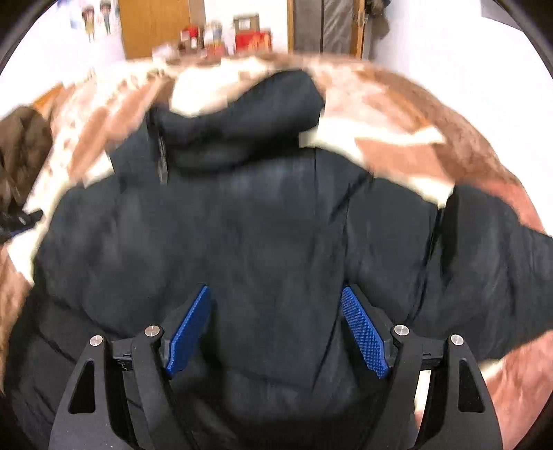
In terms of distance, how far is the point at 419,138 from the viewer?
299 mm

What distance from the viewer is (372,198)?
0.169 meters

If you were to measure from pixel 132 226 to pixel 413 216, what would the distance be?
10.34 inches

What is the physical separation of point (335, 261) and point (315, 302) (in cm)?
3.3

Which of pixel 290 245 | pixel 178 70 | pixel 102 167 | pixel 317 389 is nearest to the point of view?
pixel 317 389

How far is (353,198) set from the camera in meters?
0.176

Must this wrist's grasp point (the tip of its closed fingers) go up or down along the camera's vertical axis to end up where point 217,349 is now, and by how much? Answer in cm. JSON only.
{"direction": "down", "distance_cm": 3.7}

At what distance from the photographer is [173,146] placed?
0.205m

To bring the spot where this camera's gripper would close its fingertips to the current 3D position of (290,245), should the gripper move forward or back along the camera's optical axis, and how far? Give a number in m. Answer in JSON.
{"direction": "forward", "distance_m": 0.025}

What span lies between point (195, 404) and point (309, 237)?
0.142 metres

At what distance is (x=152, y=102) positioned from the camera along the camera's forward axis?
1.312ft

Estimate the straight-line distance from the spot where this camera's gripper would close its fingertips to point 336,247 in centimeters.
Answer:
5.5

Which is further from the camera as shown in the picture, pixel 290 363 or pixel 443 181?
pixel 443 181

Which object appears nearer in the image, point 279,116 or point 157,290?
point 157,290

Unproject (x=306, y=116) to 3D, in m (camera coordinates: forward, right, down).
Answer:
(0.180, 0.029, -0.112)

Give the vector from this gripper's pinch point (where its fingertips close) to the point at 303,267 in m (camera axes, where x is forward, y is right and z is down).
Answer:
(0.015, 0.019, -0.013)

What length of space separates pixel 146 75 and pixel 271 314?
33.69 inches

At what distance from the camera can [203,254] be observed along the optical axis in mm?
158

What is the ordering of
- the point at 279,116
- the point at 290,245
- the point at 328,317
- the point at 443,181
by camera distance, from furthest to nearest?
the point at 443,181 → the point at 279,116 → the point at 290,245 → the point at 328,317

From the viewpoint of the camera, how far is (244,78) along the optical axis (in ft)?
1.341

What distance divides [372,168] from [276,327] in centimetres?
23.7

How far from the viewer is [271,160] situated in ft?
0.666

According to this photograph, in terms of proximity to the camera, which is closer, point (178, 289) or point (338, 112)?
point (178, 289)

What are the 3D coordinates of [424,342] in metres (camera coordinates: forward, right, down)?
(0.062, 0.061, 0.044)

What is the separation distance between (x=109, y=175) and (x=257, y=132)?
9.65 inches

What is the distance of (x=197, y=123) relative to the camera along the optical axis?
199mm

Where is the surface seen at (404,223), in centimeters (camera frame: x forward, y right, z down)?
(14.5, 10.2, -0.8)
